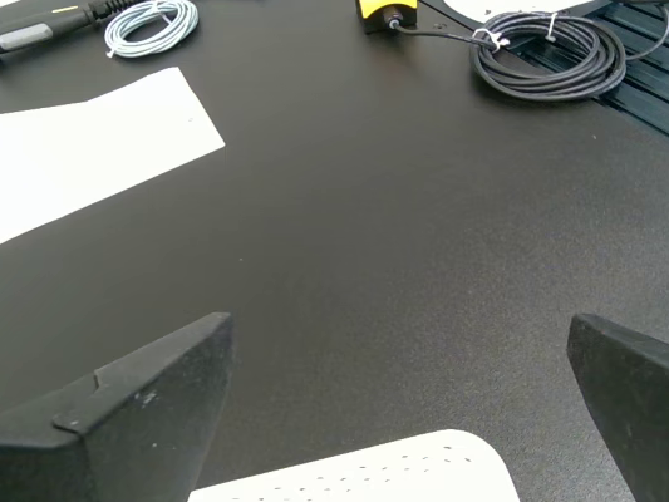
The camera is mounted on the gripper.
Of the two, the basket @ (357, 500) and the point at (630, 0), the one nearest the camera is the basket @ (357, 500).
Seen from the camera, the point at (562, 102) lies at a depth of 520 mm.
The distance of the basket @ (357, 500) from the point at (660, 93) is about 516 mm.
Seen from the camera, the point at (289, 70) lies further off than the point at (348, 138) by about 108 mm.
